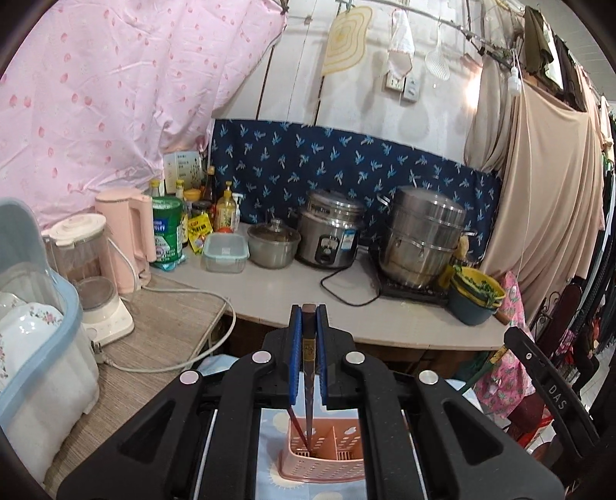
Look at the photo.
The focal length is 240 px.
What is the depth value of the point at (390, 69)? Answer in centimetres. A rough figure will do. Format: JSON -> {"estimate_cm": 71}
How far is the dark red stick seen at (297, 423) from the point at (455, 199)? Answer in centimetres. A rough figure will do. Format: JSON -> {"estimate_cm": 114}
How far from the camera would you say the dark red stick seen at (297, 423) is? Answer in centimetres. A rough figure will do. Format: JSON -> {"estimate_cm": 24}
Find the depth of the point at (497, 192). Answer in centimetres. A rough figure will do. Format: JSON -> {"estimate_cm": 90}
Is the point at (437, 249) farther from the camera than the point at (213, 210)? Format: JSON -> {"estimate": false}
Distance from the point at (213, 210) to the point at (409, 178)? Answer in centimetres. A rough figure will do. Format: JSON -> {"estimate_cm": 85}
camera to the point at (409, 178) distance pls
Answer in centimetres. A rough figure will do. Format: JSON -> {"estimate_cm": 97}
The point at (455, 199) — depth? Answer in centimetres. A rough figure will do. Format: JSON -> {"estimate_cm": 98}
